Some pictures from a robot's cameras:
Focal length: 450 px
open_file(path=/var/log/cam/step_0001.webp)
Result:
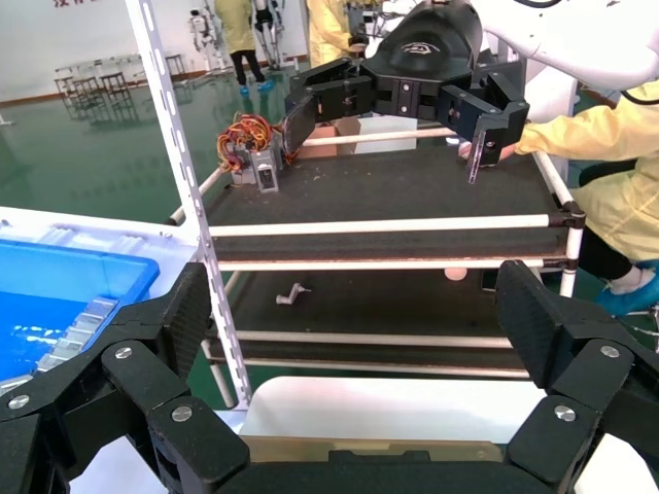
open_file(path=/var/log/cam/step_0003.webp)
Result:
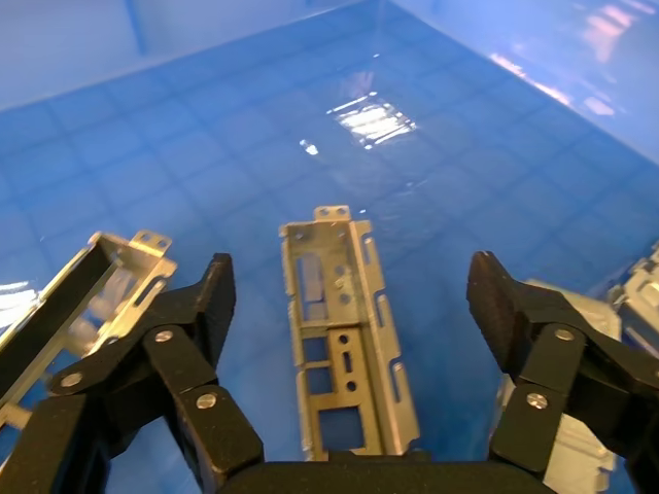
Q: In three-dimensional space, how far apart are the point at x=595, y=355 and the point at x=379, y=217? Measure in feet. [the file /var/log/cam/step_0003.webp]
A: About 0.4 ft apart.
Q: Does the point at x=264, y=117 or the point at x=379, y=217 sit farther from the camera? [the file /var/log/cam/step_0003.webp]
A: The point at x=264, y=117 is the farther one.
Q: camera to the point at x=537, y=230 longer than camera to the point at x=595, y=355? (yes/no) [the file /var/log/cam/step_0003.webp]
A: yes
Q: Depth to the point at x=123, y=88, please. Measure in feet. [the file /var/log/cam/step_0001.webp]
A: Roughly 17.8 ft from the viewpoint.
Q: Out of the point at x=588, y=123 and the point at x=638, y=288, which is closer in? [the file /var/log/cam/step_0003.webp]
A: The point at x=638, y=288.
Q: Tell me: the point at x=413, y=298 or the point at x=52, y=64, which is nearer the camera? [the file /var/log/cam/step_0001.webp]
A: I'd say the point at x=413, y=298.
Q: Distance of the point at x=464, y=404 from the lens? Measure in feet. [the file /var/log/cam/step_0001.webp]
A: It's about 2.4 ft away.
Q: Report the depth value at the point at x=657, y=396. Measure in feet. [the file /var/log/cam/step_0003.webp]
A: I'd say 0.3 ft.
